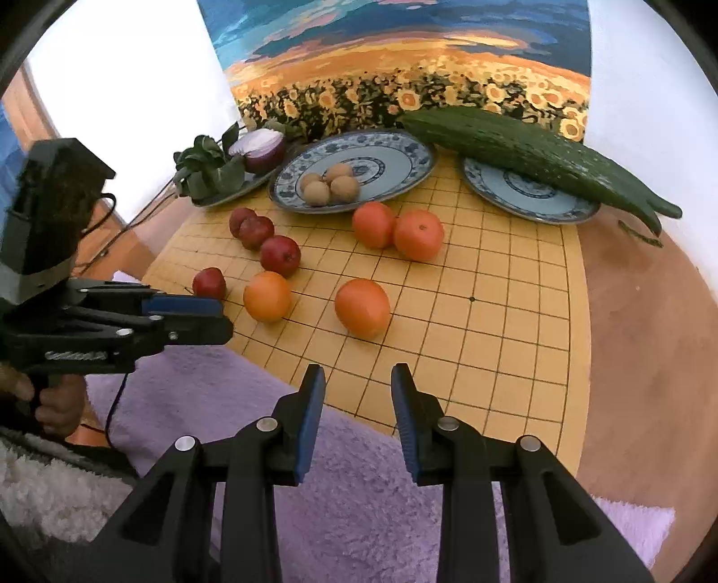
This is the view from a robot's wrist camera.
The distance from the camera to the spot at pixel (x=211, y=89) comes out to 35.0 cm.
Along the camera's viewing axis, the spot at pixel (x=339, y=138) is 30.5 cm out.
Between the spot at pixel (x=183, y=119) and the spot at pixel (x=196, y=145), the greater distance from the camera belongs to the spot at pixel (x=183, y=119).
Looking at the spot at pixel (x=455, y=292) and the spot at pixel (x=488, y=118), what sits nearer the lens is the spot at pixel (x=455, y=292).
